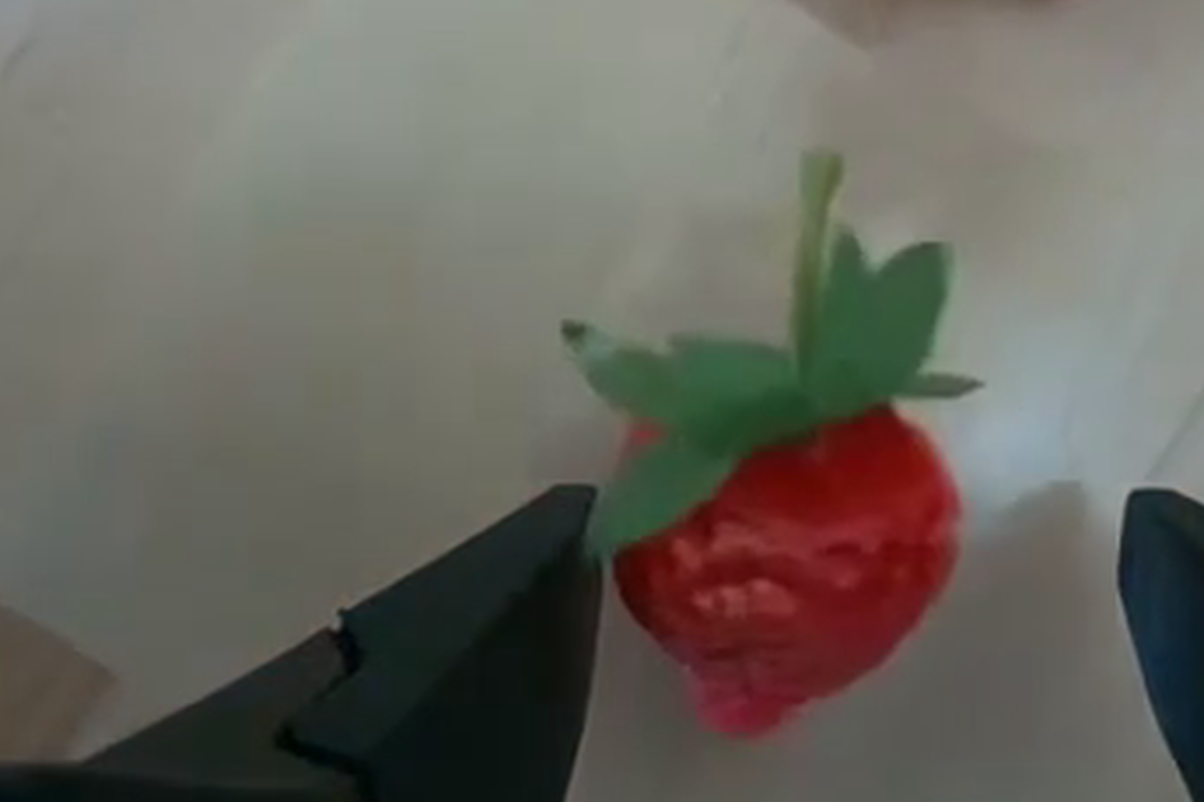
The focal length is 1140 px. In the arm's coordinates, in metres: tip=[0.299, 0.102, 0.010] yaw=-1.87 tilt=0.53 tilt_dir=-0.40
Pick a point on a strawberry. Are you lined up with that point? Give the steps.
Strawberry: pixel (778, 506)
Where the gripper would land: (866, 534)
Offset right in the picture ≈ -0.010 m
Offset up in the picture ≈ 0.002 m
Picture right, in the arm's axes = (cos(yaw), sin(yaw)) = (cos(-1.87), sin(-1.87)) = (-0.295, -0.956)
Picture up, in the arm's axes = (-sin(yaw), cos(yaw)) = (0.956, -0.295)
Move = offset right × picture right + offset up × picture up = -0.010 × (-0.295, -0.956) + 0.002 × (0.956, -0.295) = (0.005, 0.009) m
Goal = tip + move = (0.299, 0.102) + (0.005, 0.009) = (0.304, 0.111) m
Length of the move = √(0.005² + 0.009²) = 0.010 m
Lined up (within 0.02 m)? 0.010 < 0.02, so yes
